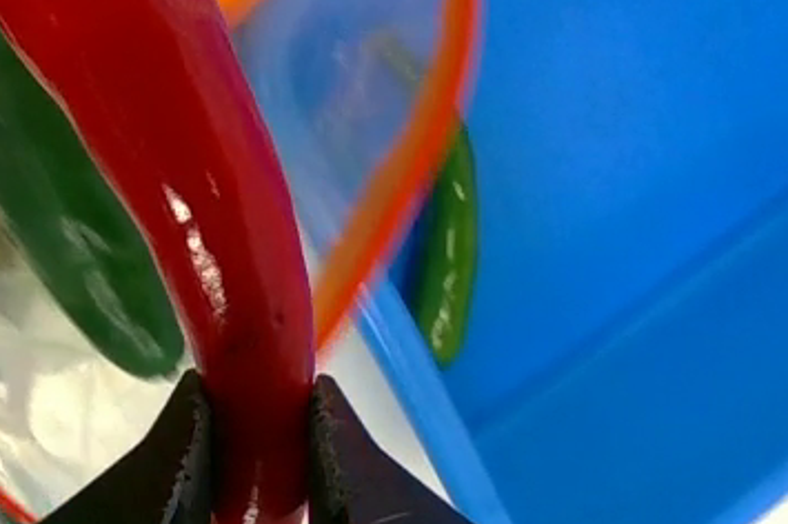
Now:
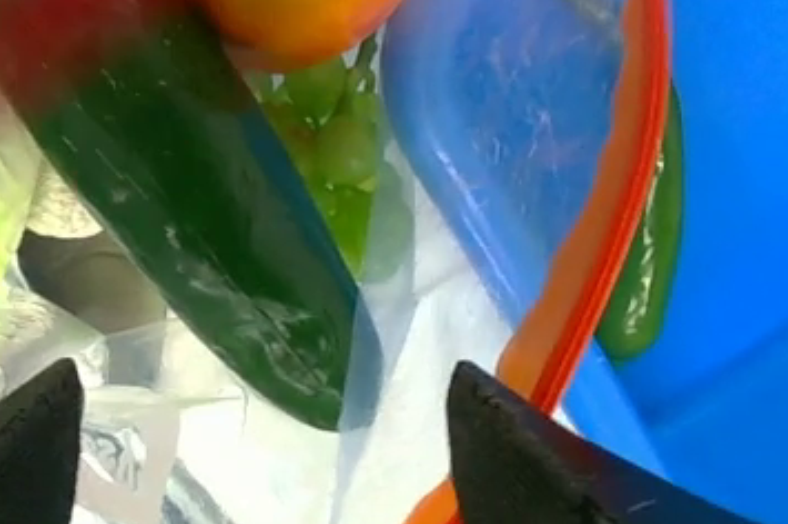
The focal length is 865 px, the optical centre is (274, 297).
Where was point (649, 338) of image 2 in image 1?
[454, 348]
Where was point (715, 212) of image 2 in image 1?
[507, 254]
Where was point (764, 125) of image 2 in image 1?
[543, 183]
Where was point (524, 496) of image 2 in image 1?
on the gripper
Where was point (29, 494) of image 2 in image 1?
on the gripper
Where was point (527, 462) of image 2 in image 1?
on the gripper
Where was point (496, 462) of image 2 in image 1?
on the gripper
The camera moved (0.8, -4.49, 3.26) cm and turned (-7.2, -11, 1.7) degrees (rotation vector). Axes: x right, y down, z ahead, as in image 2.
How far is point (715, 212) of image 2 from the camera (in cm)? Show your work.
In image 1: (507, 254)
Lens distortion: small
Corrected for the turn = (507, 254) rotated by (7.2, 11, -1.7) degrees = (700, 126)
Shift in y = 126 - 212 = -86 px
Pixels from centre = 126 - 297 = -171 px
Depth = (focal length * move down - pixels from centre * move ahead) / shift = (865 * (-4.49) - (-171) * 3.26) / (-86) = (-3883.85 - (-557.46)) / (-86) = -3326.39 / (-86) = 38.7 cm
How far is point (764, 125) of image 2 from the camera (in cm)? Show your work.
In image 1: (543, 183)
Lens distortion: small
Corrected for the turn = (543, 183) rotated by (7.2, 11, -1.7) degrees = (744, 43)
Shift in y = 43 - 125 = -82 px
Pixels from centre = 43 - 297 = -254 px
Depth = (focal length * move down - pixels from centre * move ahead) / shift = (865 * (-4.49) - (-254) * 3.26) / (-82) = (-3883.85 - (-828.04)) / (-82) = -3055.81 / (-82) = 37.3 cm
